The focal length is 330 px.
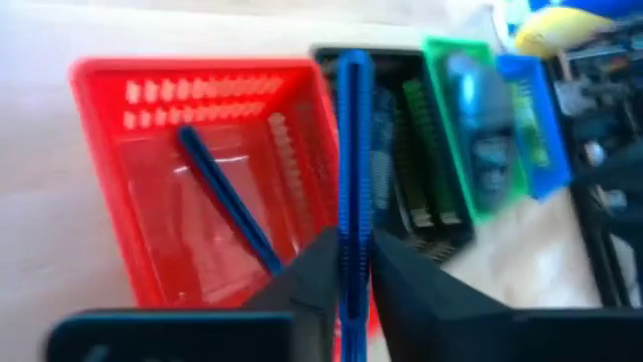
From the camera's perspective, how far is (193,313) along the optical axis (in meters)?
0.035

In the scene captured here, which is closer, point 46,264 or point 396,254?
point 396,254

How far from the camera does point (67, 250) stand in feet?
0.486

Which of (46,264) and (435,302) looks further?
(46,264)

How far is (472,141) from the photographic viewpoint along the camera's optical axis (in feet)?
0.829

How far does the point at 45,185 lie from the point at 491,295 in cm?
41.6

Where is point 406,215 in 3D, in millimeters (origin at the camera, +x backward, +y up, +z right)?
(-278, -27, 70)

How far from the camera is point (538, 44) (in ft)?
1.411

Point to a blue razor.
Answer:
(351,151)

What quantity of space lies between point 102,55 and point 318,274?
173mm

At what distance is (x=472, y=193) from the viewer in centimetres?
26.3

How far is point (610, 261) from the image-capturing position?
562 mm

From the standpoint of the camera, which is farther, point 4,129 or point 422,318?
point 4,129

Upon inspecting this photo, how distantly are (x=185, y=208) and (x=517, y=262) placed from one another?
16.58 inches

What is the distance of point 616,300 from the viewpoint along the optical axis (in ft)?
1.809

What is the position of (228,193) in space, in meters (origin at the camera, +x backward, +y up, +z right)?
(-0.193, -0.006, -0.057)

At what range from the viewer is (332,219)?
0.644ft

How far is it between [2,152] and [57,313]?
0.074 meters
